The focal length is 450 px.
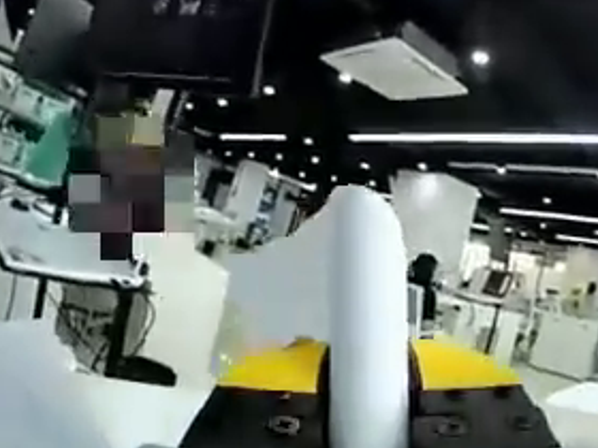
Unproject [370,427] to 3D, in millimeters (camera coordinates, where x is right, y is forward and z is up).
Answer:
(13, 86, -43)

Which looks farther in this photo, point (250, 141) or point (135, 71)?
point (250, 141)

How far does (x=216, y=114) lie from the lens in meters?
5.557

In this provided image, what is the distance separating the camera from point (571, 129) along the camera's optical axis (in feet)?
12.358

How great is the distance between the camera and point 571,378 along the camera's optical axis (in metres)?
4.421

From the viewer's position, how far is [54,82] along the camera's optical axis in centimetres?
141.4

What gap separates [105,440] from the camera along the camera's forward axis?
479 mm

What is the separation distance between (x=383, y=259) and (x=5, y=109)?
531.3 cm

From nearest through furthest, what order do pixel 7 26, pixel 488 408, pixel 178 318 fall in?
1. pixel 488 408
2. pixel 178 318
3. pixel 7 26

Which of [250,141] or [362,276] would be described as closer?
[362,276]

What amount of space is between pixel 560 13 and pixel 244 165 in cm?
394.4

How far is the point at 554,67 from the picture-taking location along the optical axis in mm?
2984

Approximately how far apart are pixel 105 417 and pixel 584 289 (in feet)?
19.545

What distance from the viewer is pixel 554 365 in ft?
15.207

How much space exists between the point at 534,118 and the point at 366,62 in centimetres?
186.4

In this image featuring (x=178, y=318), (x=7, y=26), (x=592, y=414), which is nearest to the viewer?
(x=592, y=414)

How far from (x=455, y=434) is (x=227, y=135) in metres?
5.585

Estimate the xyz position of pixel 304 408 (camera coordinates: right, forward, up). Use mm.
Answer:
(0, 87, -38)

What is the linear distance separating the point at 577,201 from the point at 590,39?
3.356m

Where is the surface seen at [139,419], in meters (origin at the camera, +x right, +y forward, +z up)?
(-0.229, 0.568, -0.281)

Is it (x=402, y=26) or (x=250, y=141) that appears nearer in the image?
(x=402, y=26)

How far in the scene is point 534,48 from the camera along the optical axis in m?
2.864

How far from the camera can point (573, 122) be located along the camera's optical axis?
12.106 ft
